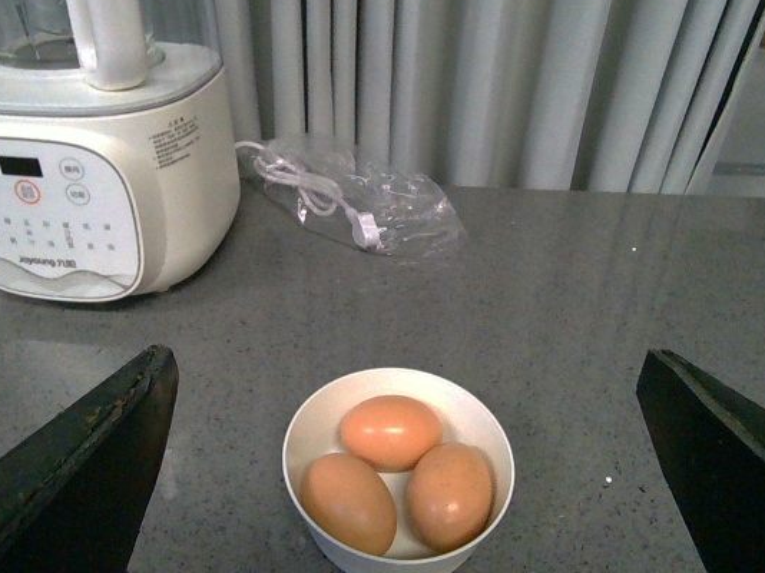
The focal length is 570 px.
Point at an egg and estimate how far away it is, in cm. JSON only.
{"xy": [387, 430], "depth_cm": 30.9}
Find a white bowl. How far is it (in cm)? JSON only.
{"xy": [470, 423], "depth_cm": 31.9}
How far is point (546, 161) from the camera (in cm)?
67.3
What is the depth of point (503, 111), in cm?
64.8
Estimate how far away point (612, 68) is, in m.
0.626
